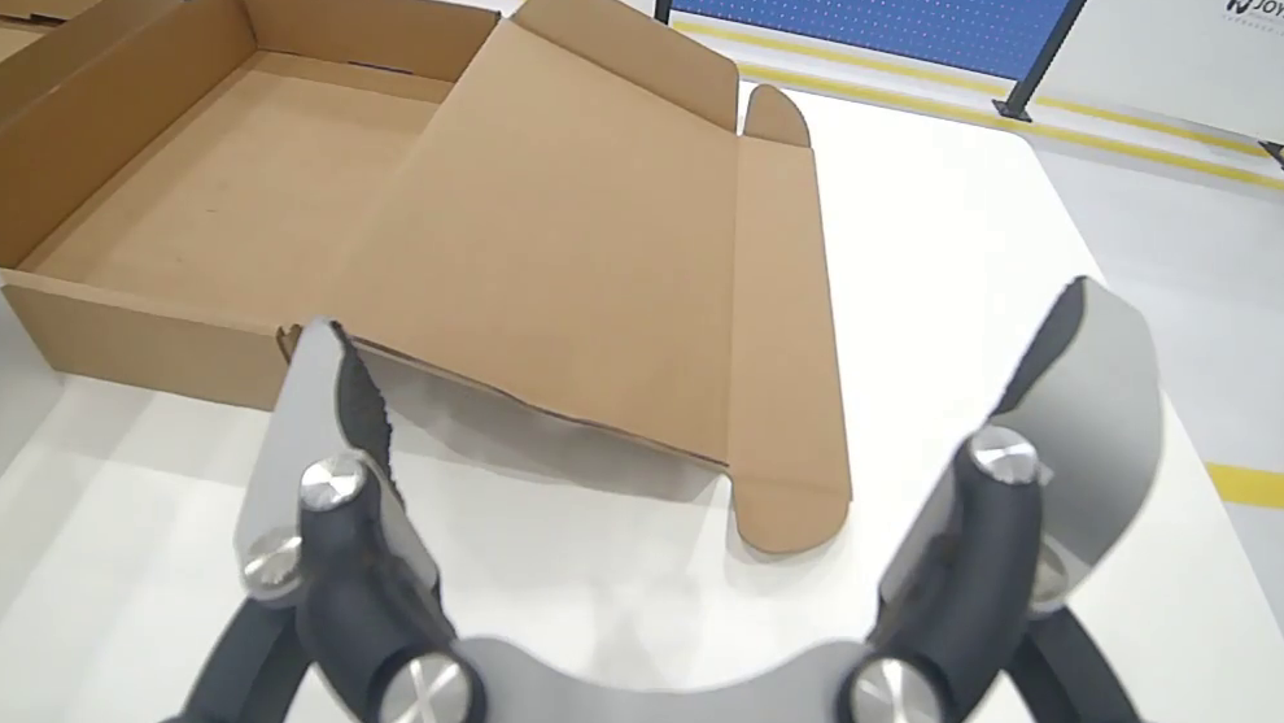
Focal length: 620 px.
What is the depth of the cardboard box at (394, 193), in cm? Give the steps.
Physical span ≈ 48.0 cm
Endpoints: (37, 101), (828, 305)
Apparent span = √((828 − 37)² + (305 − 101)²) = 817 px
Distance from the camera = focal length × physical span / apparent span = 620 × 48.0 / 817 = 36.4 cm
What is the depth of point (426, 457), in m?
0.291
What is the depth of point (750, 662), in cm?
25.3
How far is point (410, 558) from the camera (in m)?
0.084
